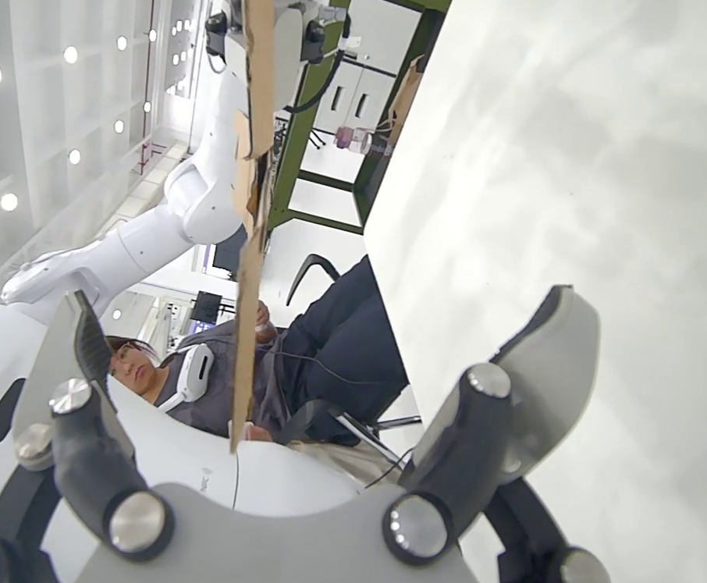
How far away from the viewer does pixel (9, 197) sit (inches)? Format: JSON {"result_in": 153.2}
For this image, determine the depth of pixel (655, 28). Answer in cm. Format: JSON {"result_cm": 25.3}
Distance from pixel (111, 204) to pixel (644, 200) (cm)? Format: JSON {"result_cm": 740.5}
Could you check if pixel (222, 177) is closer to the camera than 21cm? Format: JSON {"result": false}
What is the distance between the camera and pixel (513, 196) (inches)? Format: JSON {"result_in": 14.9}
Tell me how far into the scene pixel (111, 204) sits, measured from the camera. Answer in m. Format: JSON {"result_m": 5.911}
